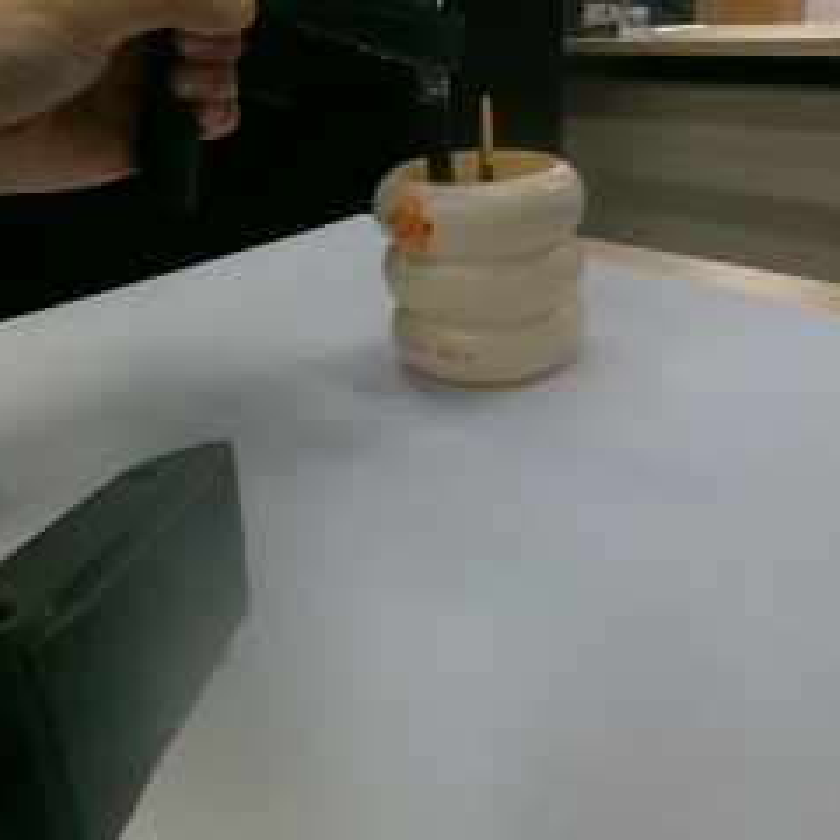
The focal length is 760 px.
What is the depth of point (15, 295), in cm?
78.6
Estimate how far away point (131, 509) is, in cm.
7.3
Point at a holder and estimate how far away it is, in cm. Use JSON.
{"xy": [484, 267], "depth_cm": 34.6}
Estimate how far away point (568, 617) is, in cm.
23.9
